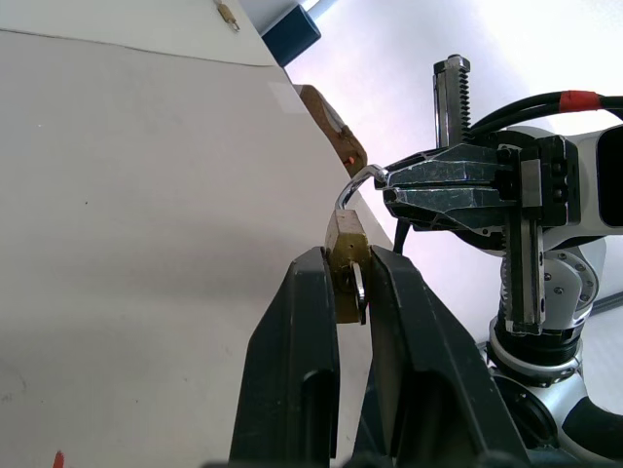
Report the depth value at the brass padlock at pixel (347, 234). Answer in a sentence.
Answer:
The camera sees the brass padlock at pixel (347, 234) at a depth of 9.6 cm.
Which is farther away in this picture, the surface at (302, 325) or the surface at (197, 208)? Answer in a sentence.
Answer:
In this photo, of the surface at (302, 325) and the surface at (197, 208), the more distant one is the surface at (197, 208).
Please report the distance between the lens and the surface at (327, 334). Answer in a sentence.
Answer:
In this image, the depth of the surface at (327, 334) is roughly 6.5 cm.
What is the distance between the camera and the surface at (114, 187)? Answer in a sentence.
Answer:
The z-distance from the camera to the surface at (114, 187) is 24.6 cm.
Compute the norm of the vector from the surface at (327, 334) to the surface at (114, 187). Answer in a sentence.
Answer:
Taking depth into account, the surface at (327, 334) and the surface at (114, 187) are 22.8 cm apart.
